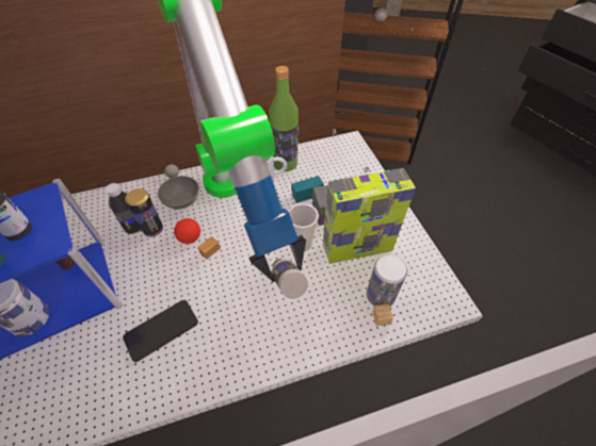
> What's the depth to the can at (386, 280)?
I'd estimate 735mm.
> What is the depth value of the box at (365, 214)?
The camera is 771mm from the box at (365, 214).
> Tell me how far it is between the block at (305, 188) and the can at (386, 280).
356mm
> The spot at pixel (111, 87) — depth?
Around 1053mm.
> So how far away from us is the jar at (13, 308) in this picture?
Looks like 704mm.
